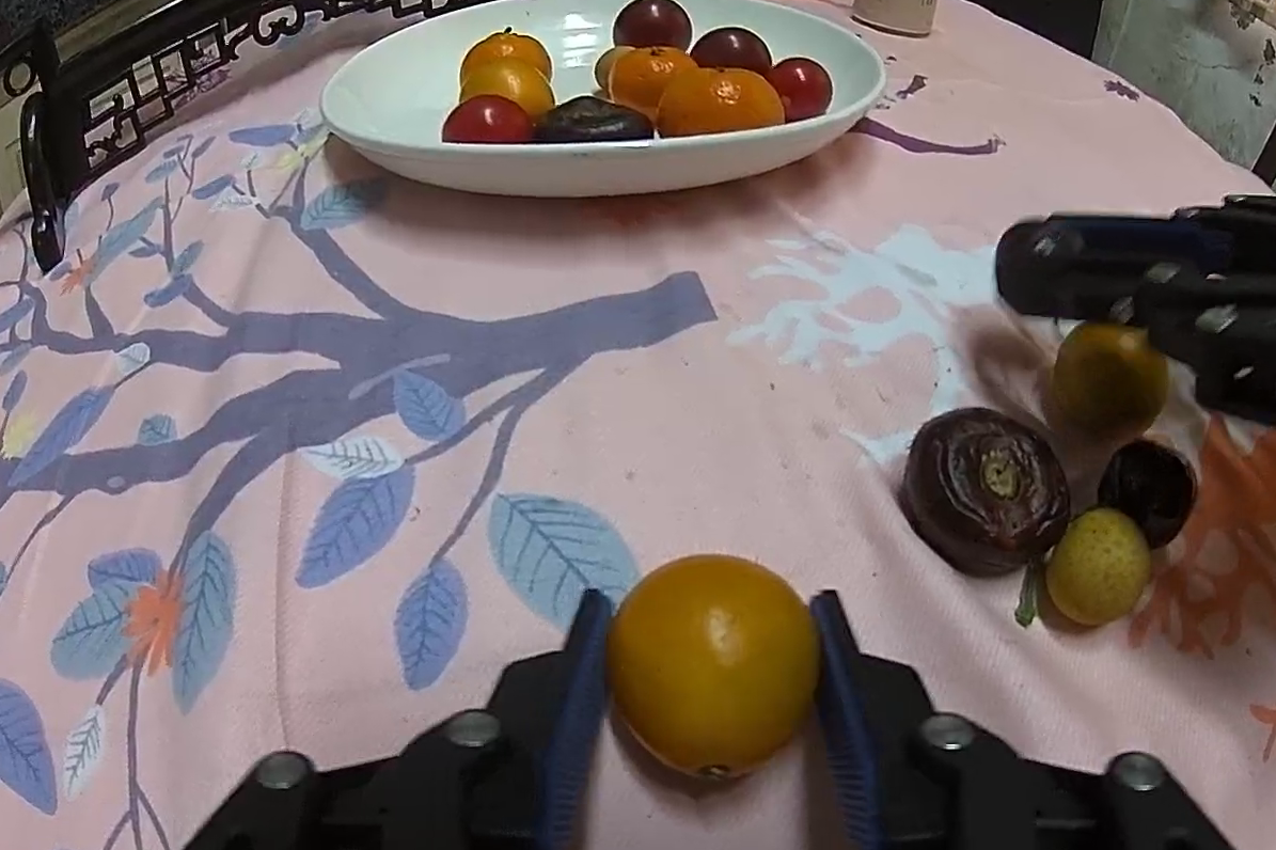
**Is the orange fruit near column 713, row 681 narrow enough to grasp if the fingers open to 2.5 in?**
yes

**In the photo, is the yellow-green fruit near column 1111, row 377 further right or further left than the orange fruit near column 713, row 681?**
right

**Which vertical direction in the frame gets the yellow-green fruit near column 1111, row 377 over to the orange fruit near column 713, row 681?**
down

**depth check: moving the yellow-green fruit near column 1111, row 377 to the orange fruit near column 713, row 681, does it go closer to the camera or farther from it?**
closer

